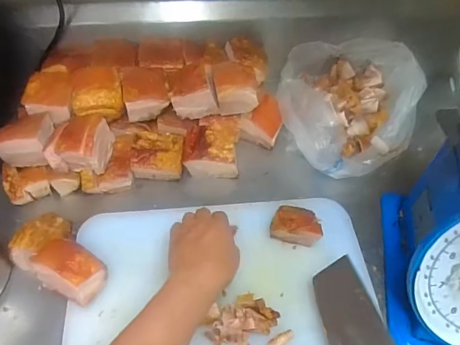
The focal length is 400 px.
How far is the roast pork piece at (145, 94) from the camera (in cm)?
66.5
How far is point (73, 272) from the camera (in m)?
0.462
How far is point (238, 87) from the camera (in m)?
0.638
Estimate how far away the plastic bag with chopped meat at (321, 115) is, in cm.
70.3
